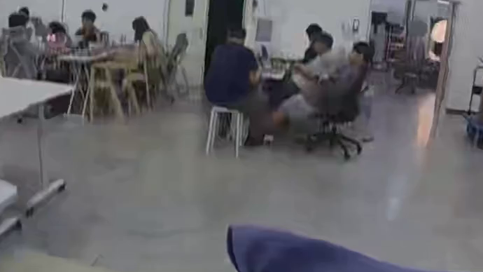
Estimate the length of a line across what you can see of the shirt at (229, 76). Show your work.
Actual size ≈ 58.8 cm
Endpoints: (222, 104), (239, 43)
Size in pixels = sqrt((239 - 222)^2 + (104 - 43)^2) = 63 px
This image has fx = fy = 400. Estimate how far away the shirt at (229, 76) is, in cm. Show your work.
Depth = focal length * actual size / size in pixels = 400 * 58.8 / 63 = 373.3 cm
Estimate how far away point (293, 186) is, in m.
3.29
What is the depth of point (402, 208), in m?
3.03
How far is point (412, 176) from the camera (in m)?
3.72
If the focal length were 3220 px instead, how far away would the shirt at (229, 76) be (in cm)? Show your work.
Depth = focal length * actual size / size in pixels = 3220 * 58.8 / 63 = 3005.3 cm
